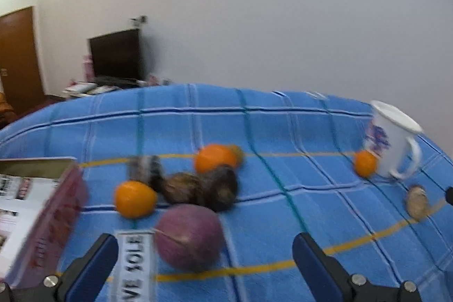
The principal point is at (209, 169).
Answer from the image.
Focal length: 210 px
<question>Using a camera-centered coordinate system with x right, y down, z forward, where is the purple round vegetable, in mm?</question>
<answer>(-10, 38, 128)</answer>
